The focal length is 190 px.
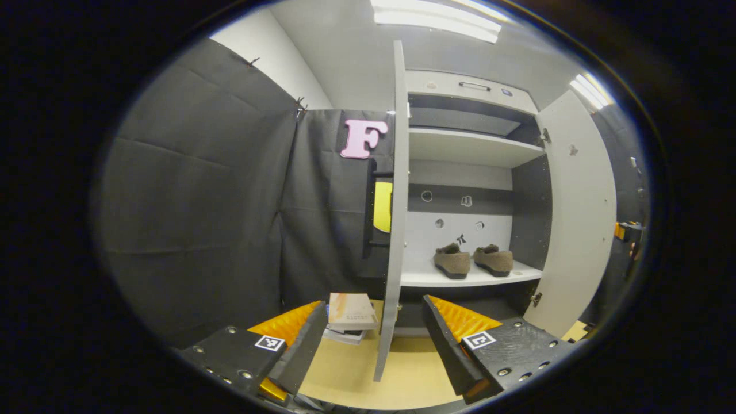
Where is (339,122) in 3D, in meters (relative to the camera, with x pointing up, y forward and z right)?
(0.732, 1.218, -0.205)

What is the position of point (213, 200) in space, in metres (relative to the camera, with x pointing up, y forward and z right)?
(0.044, 0.620, -0.697)

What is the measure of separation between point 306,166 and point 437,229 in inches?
36.45

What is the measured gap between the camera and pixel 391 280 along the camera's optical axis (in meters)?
0.215

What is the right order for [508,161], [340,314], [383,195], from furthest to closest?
[383,195] > [340,314] > [508,161]

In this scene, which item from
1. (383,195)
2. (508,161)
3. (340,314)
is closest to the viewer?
(508,161)

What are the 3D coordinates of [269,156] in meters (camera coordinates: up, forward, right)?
(0.370, 0.990, -0.605)

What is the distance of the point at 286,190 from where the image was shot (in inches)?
44.81

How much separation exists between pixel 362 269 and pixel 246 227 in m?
0.772

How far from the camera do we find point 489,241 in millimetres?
662

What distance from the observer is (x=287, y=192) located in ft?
3.731

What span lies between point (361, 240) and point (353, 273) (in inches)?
10.63

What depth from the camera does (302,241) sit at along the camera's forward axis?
1122 mm

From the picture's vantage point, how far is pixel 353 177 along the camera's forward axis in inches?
46.07

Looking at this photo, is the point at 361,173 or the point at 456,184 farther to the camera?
the point at 361,173

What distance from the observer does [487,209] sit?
0.667 metres

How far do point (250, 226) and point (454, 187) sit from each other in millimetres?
1046

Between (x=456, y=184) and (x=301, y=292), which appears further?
(x=301, y=292)

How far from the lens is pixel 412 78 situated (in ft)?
1.604

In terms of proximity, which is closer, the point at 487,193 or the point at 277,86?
the point at 487,193

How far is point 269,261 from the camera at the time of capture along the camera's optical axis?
1.018 m

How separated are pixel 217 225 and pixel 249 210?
0.235m

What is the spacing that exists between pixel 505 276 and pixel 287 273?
48.74 inches
